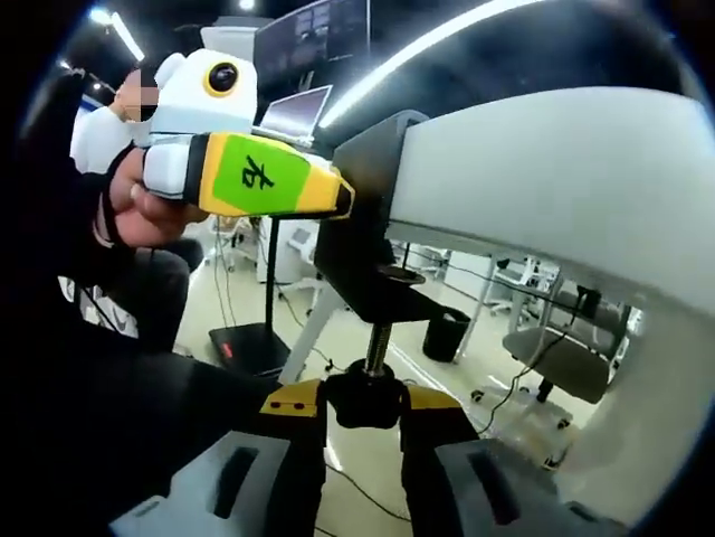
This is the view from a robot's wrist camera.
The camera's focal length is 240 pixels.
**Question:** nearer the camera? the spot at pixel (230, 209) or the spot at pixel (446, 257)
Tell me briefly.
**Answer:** The spot at pixel (230, 209).

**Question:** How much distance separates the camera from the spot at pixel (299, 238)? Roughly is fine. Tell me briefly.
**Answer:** That's 1.7m.

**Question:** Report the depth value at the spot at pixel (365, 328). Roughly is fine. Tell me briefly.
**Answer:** The spot at pixel (365, 328) sits about 1.6m away.

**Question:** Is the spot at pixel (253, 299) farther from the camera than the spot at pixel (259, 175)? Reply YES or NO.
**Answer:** YES

